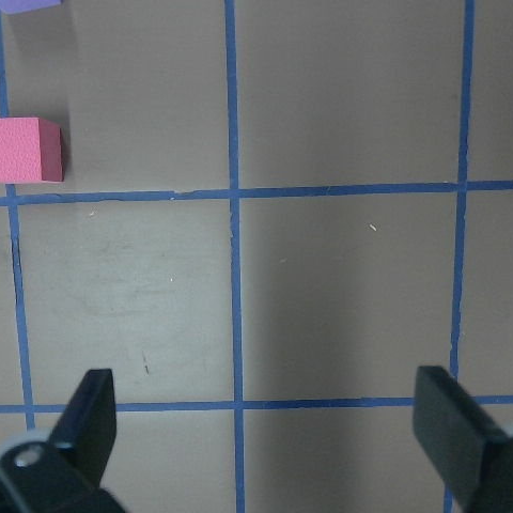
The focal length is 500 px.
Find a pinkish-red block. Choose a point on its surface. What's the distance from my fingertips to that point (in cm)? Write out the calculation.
Where the fingertips would meet: at (263, 376), depth ≈ 15.9 cm
Pinkish-red block: at (18, 149), depth ≈ 46.8 cm
Forward = object depth − fingertip depth = 46.8 − 15.9 = 30.9 cm
Right of the fingertips ≈ -20.8 cm
Down from the fingertips ≈ -13.8 cm
Distance = √(forward² + right² + down²) = √(30.9² + (-20.8)² + (-13.8)²) = 39.7 cm
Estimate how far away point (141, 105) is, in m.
0.519
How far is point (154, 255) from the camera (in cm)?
54.1
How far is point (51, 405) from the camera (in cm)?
56.8
